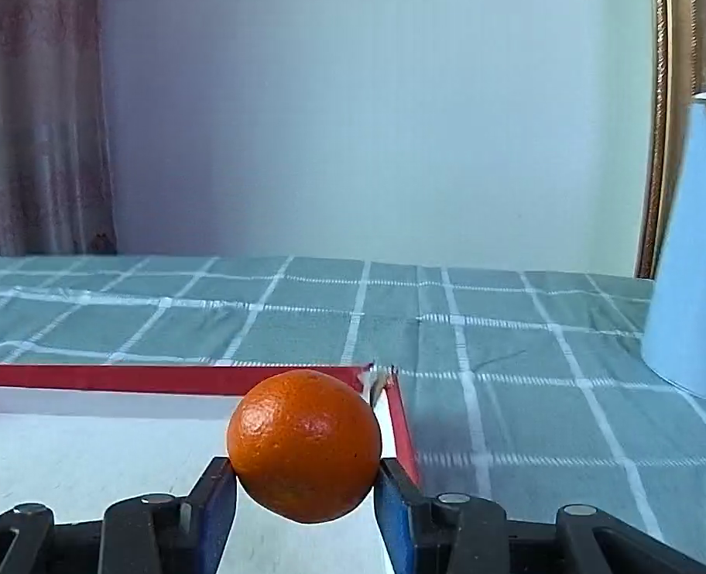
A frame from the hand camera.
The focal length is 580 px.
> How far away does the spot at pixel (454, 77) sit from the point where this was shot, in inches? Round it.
41in.
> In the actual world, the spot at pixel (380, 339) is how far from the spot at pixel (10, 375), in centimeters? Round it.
29cm.
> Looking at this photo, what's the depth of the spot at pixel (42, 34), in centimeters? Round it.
111cm.
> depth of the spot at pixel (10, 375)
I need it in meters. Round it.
0.33m.
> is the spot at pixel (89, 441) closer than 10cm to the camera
No.
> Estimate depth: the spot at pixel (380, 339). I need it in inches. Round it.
19in.
